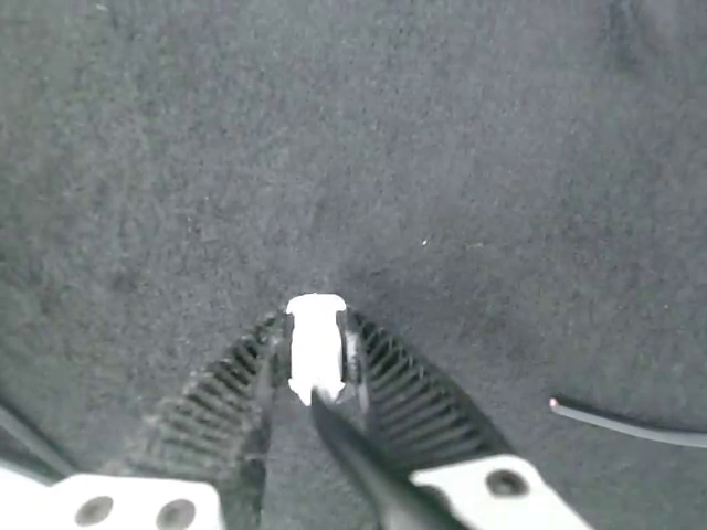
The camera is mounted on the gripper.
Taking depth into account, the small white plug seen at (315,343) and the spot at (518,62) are 9 centimetres apart.
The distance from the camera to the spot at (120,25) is 13 centimetres.
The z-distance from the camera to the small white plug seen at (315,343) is 12 centimetres.
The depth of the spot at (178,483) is 8 centimetres.
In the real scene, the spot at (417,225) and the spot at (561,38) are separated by 6 centimetres, point to point.
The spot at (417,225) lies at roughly 14 centimetres from the camera.
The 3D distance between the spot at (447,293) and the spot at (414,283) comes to 1 centimetre.
